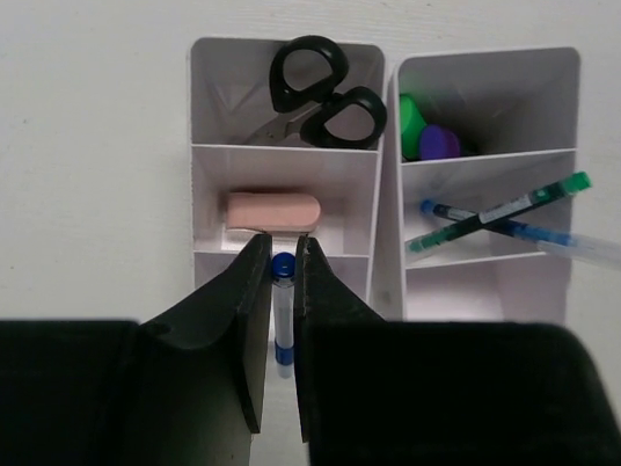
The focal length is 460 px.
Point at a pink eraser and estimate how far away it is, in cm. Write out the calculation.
Position in the image: (253, 211)
Opposite edges: (227, 212), (320, 212)
Size in the image = 320 − 227 = 93 px
True size ≈ 6.2 cm
Depth = focal length × true size / size in the image = 460 × 6.2 / 93 = 30.7 cm
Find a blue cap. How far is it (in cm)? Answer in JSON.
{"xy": [283, 263], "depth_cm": 13.1}
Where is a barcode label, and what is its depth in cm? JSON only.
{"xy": [520, 203], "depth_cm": 24.6}
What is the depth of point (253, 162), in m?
0.25
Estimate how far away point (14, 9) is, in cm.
36.1
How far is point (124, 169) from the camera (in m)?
0.34
